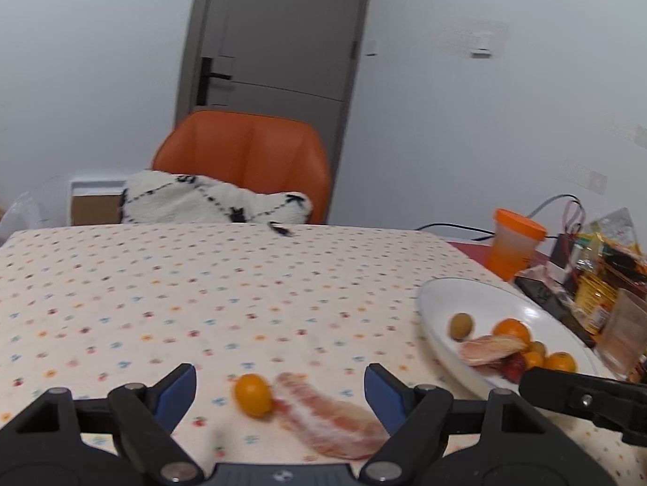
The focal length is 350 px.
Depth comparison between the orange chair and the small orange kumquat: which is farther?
The orange chair
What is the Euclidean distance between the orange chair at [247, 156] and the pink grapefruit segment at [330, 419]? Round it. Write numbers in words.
Thirty-four inches
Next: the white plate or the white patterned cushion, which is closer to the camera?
The white plate
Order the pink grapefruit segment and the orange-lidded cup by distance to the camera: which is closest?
The pink grapefruit segment
